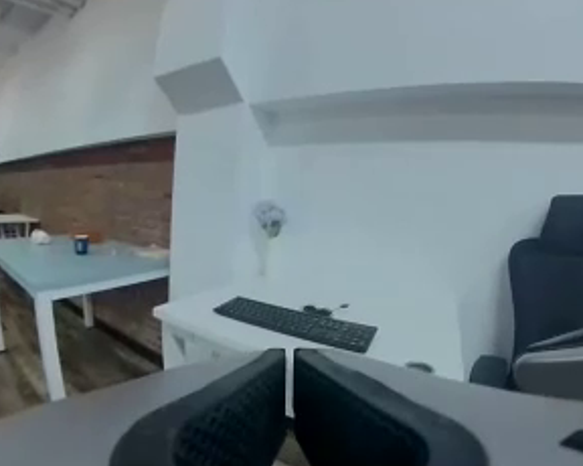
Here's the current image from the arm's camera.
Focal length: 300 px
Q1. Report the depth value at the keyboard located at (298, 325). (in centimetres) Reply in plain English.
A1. Along the camera's viewing axis, the keyboard located at (298, 325) is 78.6 cm out.

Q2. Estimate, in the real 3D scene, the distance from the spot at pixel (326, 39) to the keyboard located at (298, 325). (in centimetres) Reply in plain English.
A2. As the crow flies, the spot at pixel (326, 39) to the keyboard located at (298, 325) is 97.1 cm.

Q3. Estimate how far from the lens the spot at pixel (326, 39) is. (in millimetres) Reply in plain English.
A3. The depth of the spot at pixel (326, 39) is 979 mm.

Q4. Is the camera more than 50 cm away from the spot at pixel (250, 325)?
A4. Yes

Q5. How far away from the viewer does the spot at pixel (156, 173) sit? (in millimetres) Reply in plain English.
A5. From the viewpoint of this photo, the spot at pixel (156, 173) is 1676 mm away.

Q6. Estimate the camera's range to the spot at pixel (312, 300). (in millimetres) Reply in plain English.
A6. The z-distance from the camera to the spot at pixel (312, 300) is 1010 mm.

